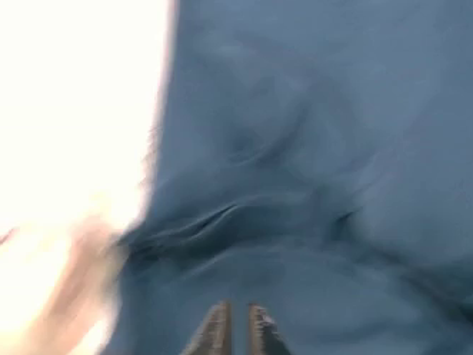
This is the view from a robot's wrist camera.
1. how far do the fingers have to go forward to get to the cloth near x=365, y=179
13.8 centimeters
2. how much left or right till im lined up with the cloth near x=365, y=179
Right 6.7 centimeters
